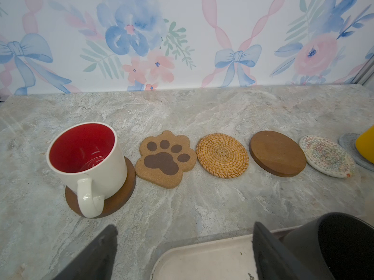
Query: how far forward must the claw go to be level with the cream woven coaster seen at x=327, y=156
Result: To be level with the cream woven coaster seen at x=327, y=156, the gripper must still advance 223 millimetres.
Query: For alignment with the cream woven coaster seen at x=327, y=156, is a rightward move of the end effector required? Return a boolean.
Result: True
